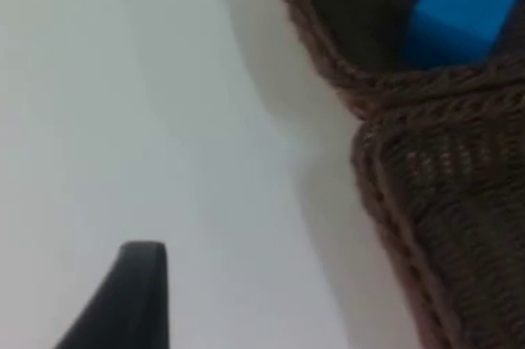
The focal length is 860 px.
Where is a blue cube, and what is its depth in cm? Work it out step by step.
Location: (463, 6)
Edges: (417, 2), (495, 41)
Span in pixels = sqrt((495 - 417)^2 + (41 - 2)^2) = 87 px
Physical span ≈ 5.0 cm
Depth = focal length * physical span / span in pixels = 860 * 5.0 / 87 = 49.4 cm
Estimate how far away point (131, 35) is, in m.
0.59
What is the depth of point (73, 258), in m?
0.48
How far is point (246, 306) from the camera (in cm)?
46.6
